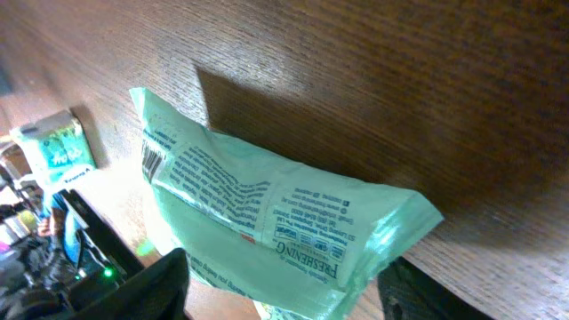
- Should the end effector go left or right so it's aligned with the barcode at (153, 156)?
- left
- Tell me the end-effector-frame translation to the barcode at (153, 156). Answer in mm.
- left by 55 mm, up by 21 mm and forward by 40 mm
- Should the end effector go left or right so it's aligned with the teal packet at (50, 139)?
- left
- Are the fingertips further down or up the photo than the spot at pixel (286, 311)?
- up
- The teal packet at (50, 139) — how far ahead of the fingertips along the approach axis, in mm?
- 183 mm
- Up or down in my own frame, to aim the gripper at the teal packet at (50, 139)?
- down
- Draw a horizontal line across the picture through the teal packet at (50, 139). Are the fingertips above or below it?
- below
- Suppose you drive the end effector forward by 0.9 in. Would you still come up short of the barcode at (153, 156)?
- yes
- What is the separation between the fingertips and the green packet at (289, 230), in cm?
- 1.2 cm
